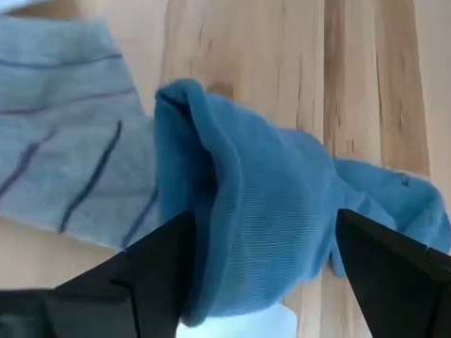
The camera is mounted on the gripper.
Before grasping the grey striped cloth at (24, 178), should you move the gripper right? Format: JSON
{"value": false}
